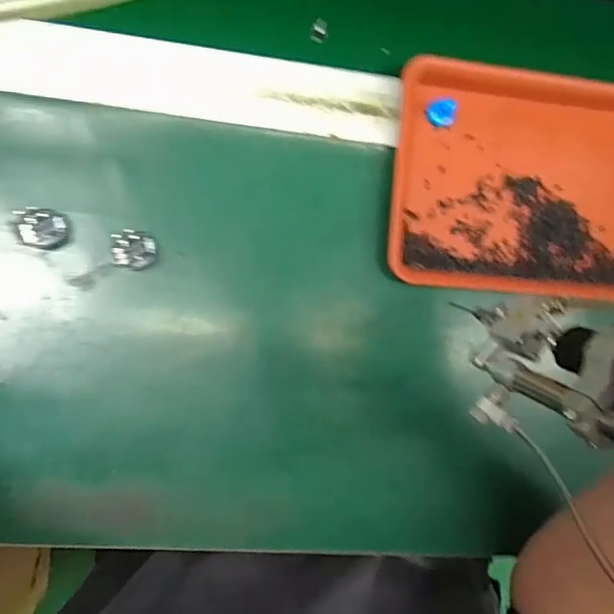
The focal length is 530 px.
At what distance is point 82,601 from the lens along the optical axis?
1.049ft

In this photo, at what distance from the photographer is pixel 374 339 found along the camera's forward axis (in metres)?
0.394

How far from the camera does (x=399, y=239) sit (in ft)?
1.199

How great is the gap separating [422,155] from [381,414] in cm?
19.3

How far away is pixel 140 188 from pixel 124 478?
0.653 ft

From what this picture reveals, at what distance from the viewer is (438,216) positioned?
383 mm

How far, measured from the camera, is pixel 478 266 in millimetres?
388

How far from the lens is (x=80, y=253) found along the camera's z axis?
0.358 metres

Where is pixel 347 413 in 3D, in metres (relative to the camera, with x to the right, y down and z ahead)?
(0.031, 0.079, 0.394)

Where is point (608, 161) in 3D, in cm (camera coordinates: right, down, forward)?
(22.9, -11.1, 39.5)

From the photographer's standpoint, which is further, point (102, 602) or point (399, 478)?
point (399, 478)

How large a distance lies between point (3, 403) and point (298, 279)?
0.219 meters

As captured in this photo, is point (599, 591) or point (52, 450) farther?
point (52, 450)

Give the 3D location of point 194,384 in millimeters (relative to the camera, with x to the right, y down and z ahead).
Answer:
(-80, 55, 379)

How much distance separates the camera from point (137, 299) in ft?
1.208

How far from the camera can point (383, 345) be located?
39.4 cm

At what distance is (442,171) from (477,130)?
0.041 metres

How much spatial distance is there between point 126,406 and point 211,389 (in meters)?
0.059

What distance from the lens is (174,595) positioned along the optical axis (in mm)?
330

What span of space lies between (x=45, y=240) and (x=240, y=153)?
0.142m

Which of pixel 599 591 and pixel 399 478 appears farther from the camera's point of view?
pixel 399 478
